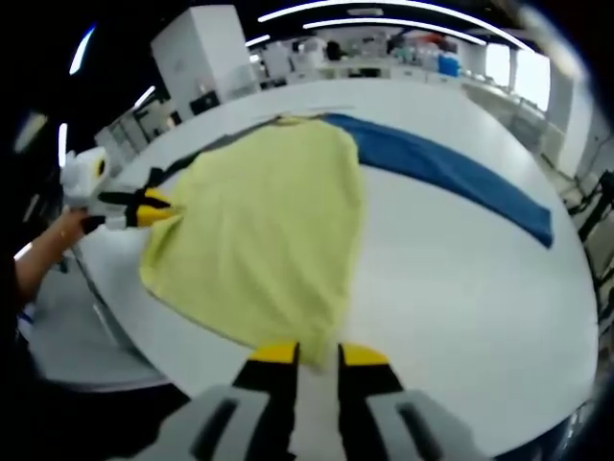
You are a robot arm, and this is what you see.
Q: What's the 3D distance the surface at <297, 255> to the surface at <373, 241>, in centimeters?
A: 6.1 cm
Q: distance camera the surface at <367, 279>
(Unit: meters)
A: 0.137 m
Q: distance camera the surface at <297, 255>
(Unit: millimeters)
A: 160 mm
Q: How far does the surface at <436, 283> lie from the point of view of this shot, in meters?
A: 0.124 m
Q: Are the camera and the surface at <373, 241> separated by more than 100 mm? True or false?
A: true
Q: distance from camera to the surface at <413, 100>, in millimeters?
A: 391 mm
